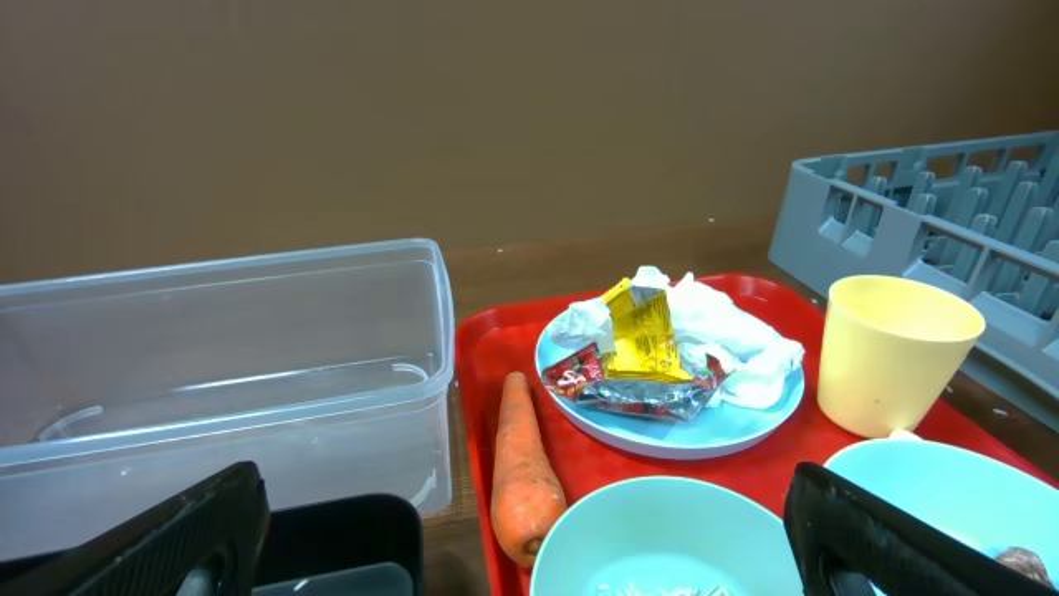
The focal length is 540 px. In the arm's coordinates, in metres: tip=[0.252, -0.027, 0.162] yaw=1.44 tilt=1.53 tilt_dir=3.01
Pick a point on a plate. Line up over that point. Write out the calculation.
Plate: at (725, 429)
Where the gripper would land: below the image
Offset right in the image ≈ 0.117 m
Offset up in the image ≈ 0.188 m
Image right, in the arm's axes = (cos(yaw), sin(yaw)) = (cos(1.44), sin(1.44)) = (0.130, 0.991)
Image up, in the arm's axes = (-sin(yaw), cos(yaw)) = (-0.991, 0.130)
Move = offset right × image right + offset up × image up = 0.117 × (0.130, 0.991) + 0.188 × (-0.991, 0.130) = (-0.171, 0.140) m
Target = tip + move = (0.252, -0.027) + (-0.171, 0.140) = (0.081, 0.113) m
Length of the move = √((-0.171)² + 0.140²) = 0.221 m
Lined up to begin with (within 0.02 m)? 0.221 ≥ 0.02, so no
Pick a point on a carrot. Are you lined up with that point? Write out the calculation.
Carrot: at (527, 510)
Where the gripper would land: below the image
Offset right in the image ≈ -0.006 m
Offset up in the image ≈ 0.107 m
Image right, in the arm's axes = (cos(yaw), sin(yaw)) = (cos(1.44), sin(1.44)) = (0.130, 0.991)
Image up, in the arm's axes = (-sin(yaw), cos(yaw)) = (-0.991, 0.130)
Move = offset right × image right + offset up × image up = -0.006 × (0.130, 0.991) + 0.107 × (-0.991, 0.130) = (-0.107, 0.008) m
Target = tip + move = (0.252, -0.027) + (-0.107, 0.008) = (0.145, -0.019) m
Length of the move = √((-0.107)² + 0.008²) = 0.107 m
Lined up (within 0.02 m)? 0.107 ≥ 0.02, so no
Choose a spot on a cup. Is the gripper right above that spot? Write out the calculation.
Cup: at (891, 370)
Where the gripper would land: below the image
Offset right in the image ≈ 0.198 m
Offset up in the image ≈ 0.176 m
Image right, in the arm's axes = (cos(yaw), sin(yaw)) = (cos(1.44), sin(1.44)) = (0.130, 0.991)
Image up, in the arm's axes = (-sin(yaw), cos(yaw)) = (-0.991, 0.130)
Move = offset right × image right + offset up × image up = 0.198 × (0.130, 0.991) + 0.176 × (-0.991, 0.130) = (-0.149, 0.219) m
Target = tip + move = (0.252, -0.027) + (-0.149, 0.219) = (0.103, 0.192) m
Length of the move = √((-0.149)² + 0.219²) = 0.265 m
Lined up (within 0.02 m)? 0.265 ≥ 0.02, so no
